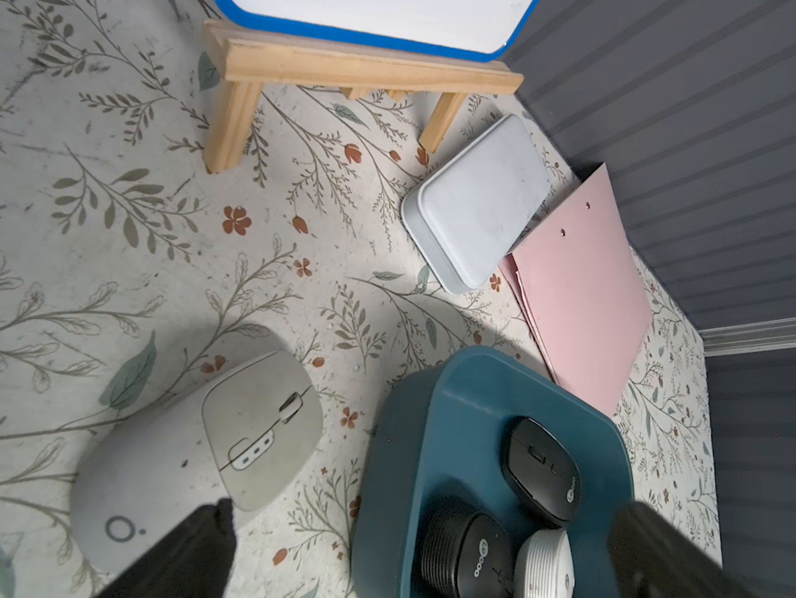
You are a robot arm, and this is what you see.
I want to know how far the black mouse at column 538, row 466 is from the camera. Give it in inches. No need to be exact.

13 in.

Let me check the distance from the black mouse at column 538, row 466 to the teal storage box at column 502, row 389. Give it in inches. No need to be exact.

3 in.

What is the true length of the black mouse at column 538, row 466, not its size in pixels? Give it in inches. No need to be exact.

4 in.

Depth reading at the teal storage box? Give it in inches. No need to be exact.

12 in.

